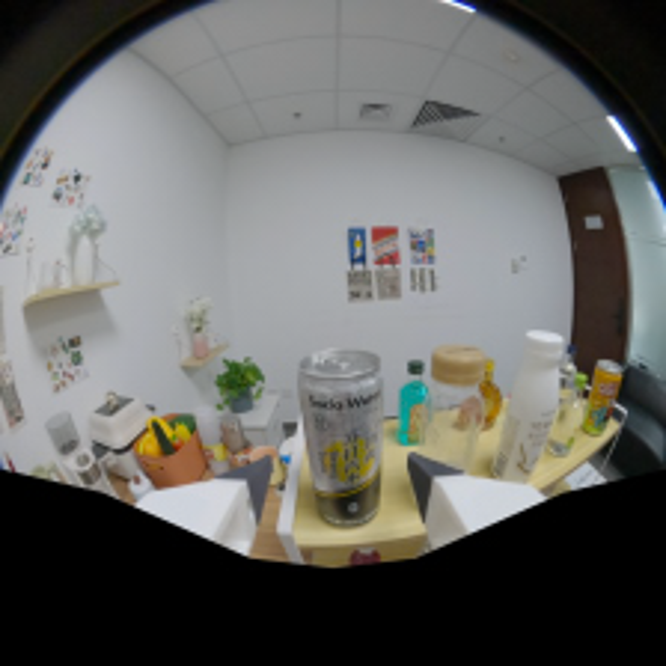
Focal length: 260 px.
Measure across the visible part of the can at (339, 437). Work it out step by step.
Real size ≈ 4.9 cm
Endpoints: (304, 437), (382, 437)
Size in pixels = 382 - 304 = 78 px
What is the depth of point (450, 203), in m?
1.781
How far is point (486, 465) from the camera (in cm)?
22.1
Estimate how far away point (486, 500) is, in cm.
6.5
